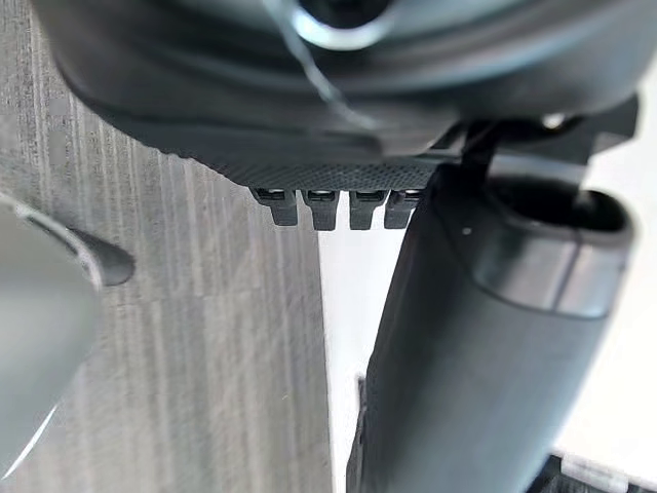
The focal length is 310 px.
**How far away does point <179, 476> sit from the point where this was shot?
[a] 58.1cm
[b] 32.0cm**
a

**Measure the straight-line distance from point <412, 180> to point <106, 458>.
[a] 140.2cm
[b] 69.6cm**
b

**Give the depth of point <412, 180> relative to the camera.
[a] 13.2cm
[b] 2.7cm
[c] 7.8cm
[d] 4.6cm**
c

**Which one is closer to the lens, point <71, 97> or point <559, 61>, in this image?
[a] point <71, 97>
[b] point <559, 61>**
b

**I'm trying to figure out how much farther back point <106, 458> is than point <625, 299>. Any idea?
[a] 77.1cm
[b] 20.9cm
[c] 40.2cm**
b

**distance camera point <88, 214>
[a] 49.2cm
[b] 69.7cm**
a

**Calculate the distance from point <88, 214> to point <625, 299>.
[a] 40.4cm
[b] 128.4cm
[c] 72.0cm**
c

